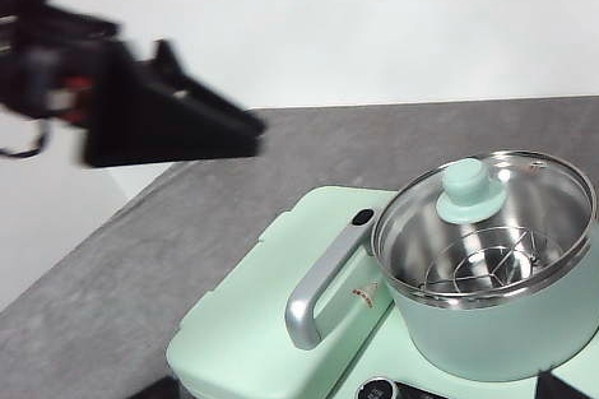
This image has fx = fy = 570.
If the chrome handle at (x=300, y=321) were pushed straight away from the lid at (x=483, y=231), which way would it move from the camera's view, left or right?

left

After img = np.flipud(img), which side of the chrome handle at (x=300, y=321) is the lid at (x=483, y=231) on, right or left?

right

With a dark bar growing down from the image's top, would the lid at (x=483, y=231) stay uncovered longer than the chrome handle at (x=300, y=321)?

no

